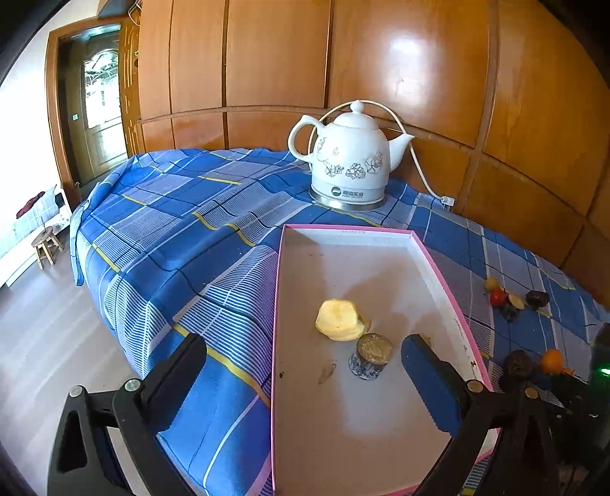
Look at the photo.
**Note to self: check how much farther the surface at (483, 149) is from the camera than the cut sugarcane stub seen at (371, 356). Reply in plain English.**
Just about 18.7 centimetres.

**Give me the range from the camera to the white ceramic kettle seen at (349, 160). Reply in plain English.**
35.5 centimetres, roughly.

**How far away from the viewer does the surface at (330, 245) sit? Reply in plain English.**
Looks like 32.0 centimetres.

